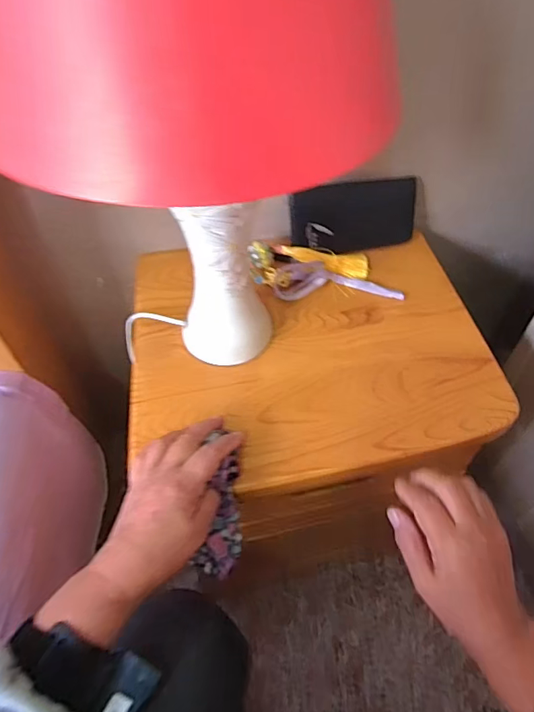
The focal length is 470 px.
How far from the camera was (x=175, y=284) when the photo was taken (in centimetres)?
64.1

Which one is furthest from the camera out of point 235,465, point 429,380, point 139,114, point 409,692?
point 409,692

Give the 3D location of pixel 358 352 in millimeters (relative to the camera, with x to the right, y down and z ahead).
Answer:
(112, -9, 559)

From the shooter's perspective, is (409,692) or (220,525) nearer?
(220,525)

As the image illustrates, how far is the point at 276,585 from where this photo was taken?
2.911 feet

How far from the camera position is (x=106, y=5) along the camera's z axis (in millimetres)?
219

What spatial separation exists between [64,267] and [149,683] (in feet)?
1.568

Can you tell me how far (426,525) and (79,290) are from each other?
0.534 meters

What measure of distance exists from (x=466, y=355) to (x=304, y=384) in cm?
19.6

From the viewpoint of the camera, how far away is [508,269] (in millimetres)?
867

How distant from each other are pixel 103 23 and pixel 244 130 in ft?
0.284

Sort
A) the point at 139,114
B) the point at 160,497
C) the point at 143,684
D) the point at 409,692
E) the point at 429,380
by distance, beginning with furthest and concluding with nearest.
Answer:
the point at 409,692, the point at 429,380, the point at 160,497, the point at 143,684, the point at 139,114

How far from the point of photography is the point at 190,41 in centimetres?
23.7

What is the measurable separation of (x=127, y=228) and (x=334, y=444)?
41.3cm

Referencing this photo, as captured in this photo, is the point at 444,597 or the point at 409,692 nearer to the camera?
the point at 444,597

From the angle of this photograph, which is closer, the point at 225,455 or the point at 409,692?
the point at 225,455

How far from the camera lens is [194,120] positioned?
0.257 m

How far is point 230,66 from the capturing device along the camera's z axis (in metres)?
0.245

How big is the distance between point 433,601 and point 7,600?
0.395 metres

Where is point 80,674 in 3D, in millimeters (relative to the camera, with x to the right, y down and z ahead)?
(-119, 203, 375)

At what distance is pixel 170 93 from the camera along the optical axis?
24.9cm

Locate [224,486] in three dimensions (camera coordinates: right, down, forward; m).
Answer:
(-0.034, 0.110, 0.463)

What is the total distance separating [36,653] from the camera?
1.205 ft
